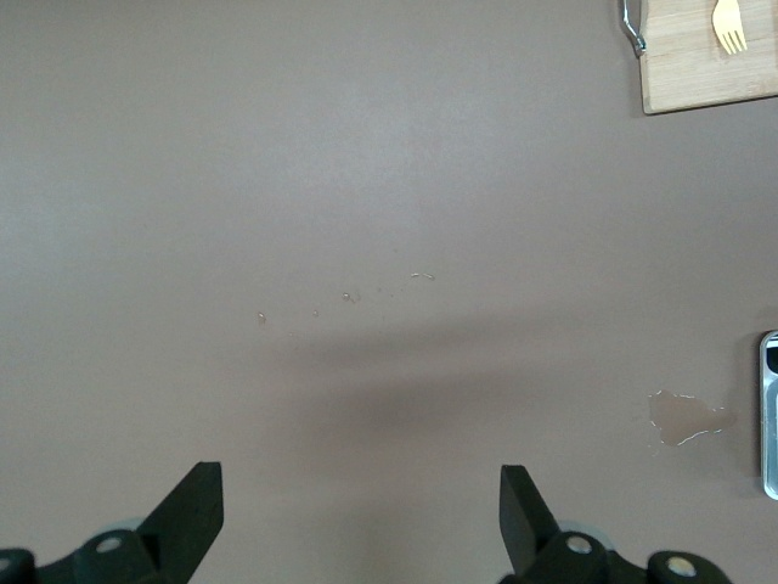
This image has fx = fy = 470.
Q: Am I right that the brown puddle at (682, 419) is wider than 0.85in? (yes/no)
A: Yes.
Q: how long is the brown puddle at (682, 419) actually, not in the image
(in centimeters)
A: 9cm.
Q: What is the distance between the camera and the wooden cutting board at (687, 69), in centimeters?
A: 49cm.
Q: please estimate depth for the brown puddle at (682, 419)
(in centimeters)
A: 55cm.
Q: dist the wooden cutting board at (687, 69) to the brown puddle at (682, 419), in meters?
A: 0.39m.
